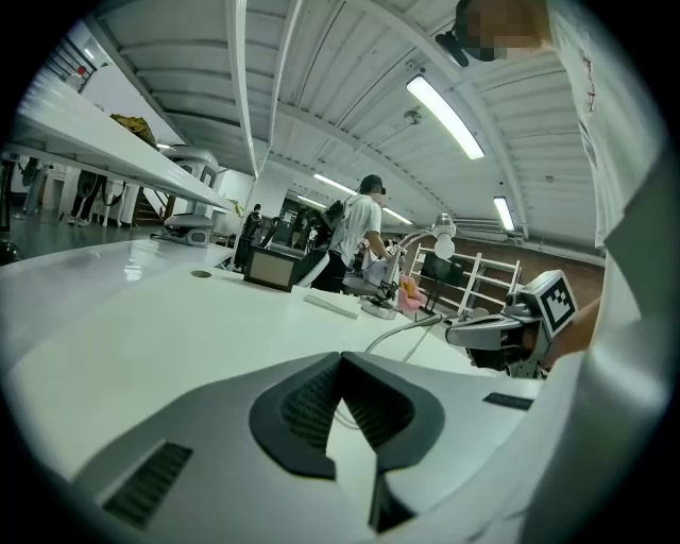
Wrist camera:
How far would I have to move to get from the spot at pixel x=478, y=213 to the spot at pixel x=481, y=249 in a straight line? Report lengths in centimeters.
My estimate is 109.3 centimeters.

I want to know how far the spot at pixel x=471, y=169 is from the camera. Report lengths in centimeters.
190.9 centimeters or so.

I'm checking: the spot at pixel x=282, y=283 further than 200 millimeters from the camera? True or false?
true

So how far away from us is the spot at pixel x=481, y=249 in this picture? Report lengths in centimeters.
The spot at pixel x=481, y=249 sits about 347.6 centimeters away.

